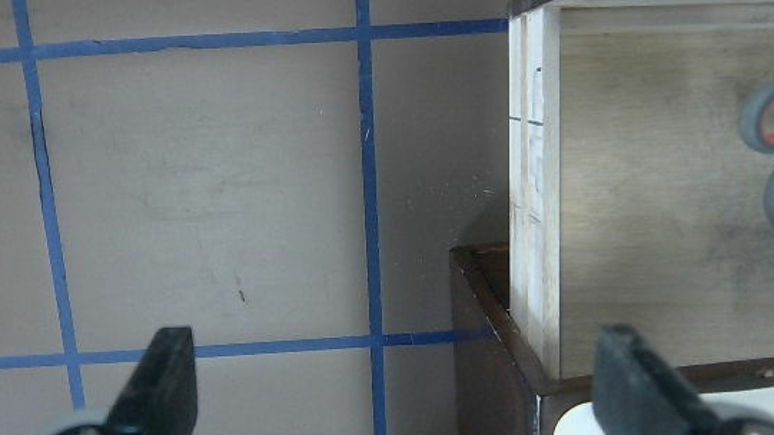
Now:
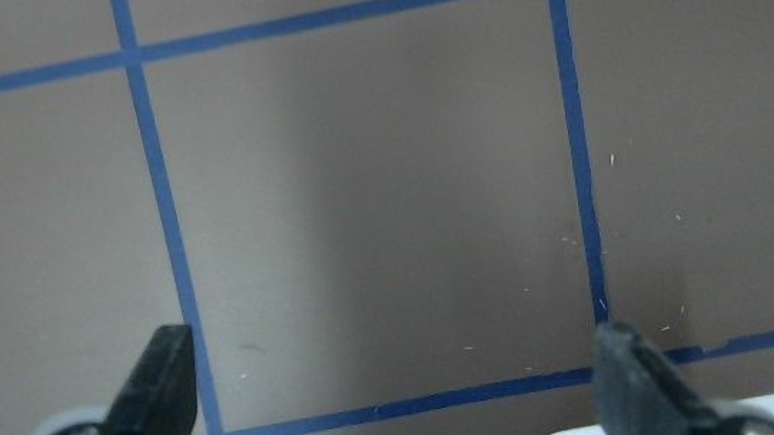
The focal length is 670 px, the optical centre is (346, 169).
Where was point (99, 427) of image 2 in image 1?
on the gripper
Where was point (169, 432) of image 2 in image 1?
on the gripper
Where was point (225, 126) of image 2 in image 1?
out of view
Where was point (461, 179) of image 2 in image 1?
out of view
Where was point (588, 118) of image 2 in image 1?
out of view
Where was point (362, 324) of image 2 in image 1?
out of view
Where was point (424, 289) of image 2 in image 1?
out of view
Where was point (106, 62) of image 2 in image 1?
out of view
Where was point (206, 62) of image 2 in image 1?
out of view
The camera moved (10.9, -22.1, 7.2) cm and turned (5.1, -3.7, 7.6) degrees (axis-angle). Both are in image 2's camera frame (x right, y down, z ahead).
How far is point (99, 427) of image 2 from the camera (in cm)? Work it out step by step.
Same point in image 1: it moves with the camera, so can't triangulate
Depth by eye ≈ 10.4 cm
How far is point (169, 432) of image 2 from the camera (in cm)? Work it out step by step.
Same point in image 1: it moves with the camera, so can't triangulate
Depth by eye ≈ 12.2 cm
